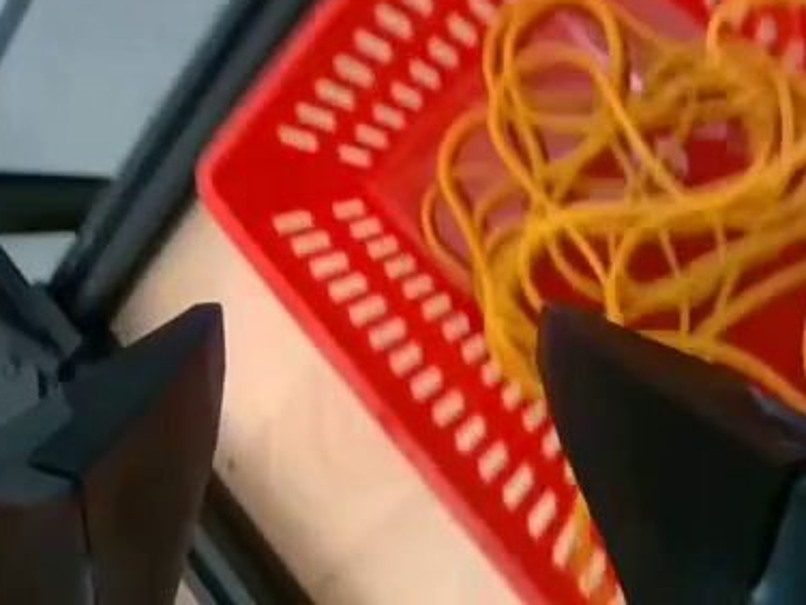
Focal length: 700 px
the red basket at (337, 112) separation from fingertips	7.3 centimetres
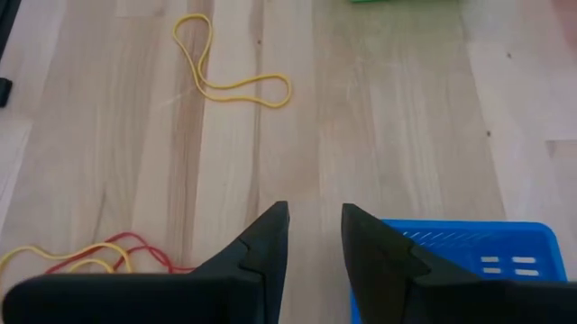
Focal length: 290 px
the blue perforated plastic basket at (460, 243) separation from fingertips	13.4 centimetres
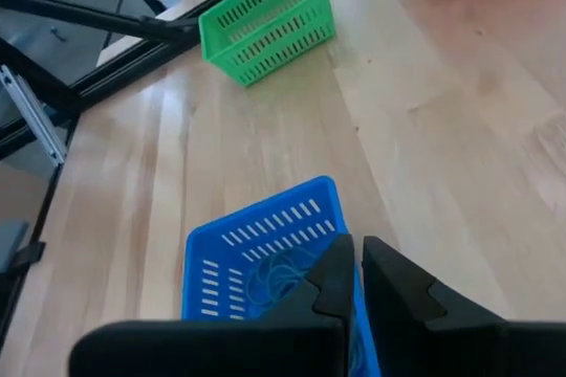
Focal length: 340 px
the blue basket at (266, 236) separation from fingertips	14.7 centimetres
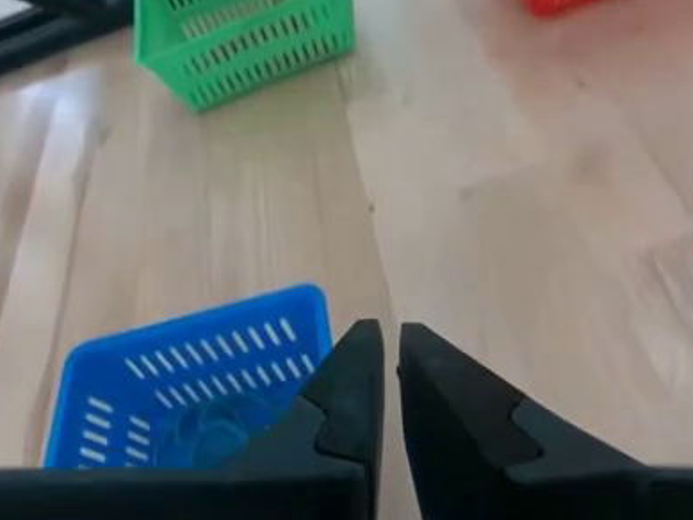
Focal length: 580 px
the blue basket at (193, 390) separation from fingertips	17.3 centimetres
